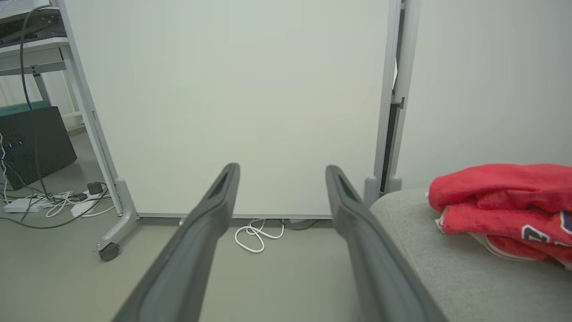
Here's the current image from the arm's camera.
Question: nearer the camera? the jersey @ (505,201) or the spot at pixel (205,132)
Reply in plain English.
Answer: Comparing how far the jersey @ (505,201) and the spot at pixel (205,132) are from the camera, the nearer is the jersey @ (505,201).

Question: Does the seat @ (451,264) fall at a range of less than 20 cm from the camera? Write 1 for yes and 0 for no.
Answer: 0

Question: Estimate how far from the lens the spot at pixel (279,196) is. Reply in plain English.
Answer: The spot at pixel (279,196) sits 83.0 cm from the camera.

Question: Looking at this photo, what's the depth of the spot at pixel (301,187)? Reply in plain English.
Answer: The spot at pixel (301,187) appears at a camera distance of 80.4 cm.

